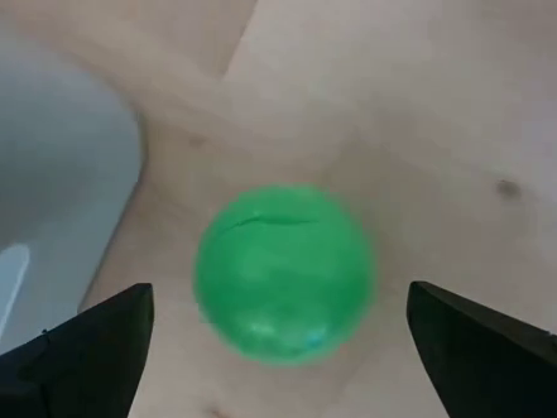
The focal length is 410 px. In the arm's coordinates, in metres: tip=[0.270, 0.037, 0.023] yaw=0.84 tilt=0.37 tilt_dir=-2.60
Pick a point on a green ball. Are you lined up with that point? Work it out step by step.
Green ball: at (284, 258)
Where the gripper would land: (280, 299)
Error right in the picture ~ 0.002 m
Error up in the picture ~ 0.013 m
Picture right, in the arm's axes = (cos(yaw), sin(yaw)) = (cos(0.84), sin(0.84)) = (0.667, 0.745)
Picture up, in the arm's axes = (-sin(yaw), cos(yaw)) = (-0.745, 0.667)
Move = error right * picture right + error up * picture up = 0.002 * (0.667, 0.745) + 0.013 * (-0.745, 0.667) = (-0.008, 0.010) m
Goal = tip + move = (0.270, 0.037) + (-0.008, 0.010) = (0.262, 0.047) m
Length of the move = sqrt((-0.008)**2 + 0.010**2) = 0.013 m
Lined up (within 0.02 m)? 0.013 < 0.02, so yes
